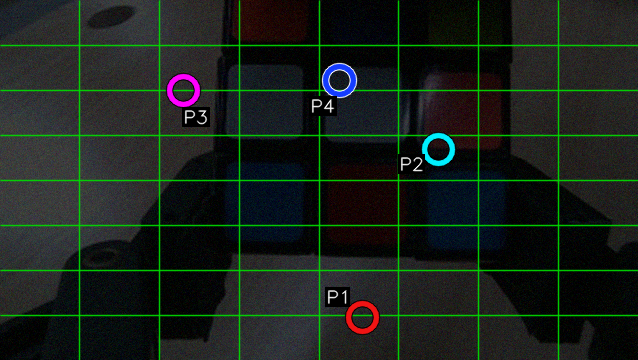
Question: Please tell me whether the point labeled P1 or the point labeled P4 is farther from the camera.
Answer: It's the point labeled P1.

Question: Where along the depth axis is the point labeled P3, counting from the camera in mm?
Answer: 309 millimeters.

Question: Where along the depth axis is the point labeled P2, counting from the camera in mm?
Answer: 84 millimeters.

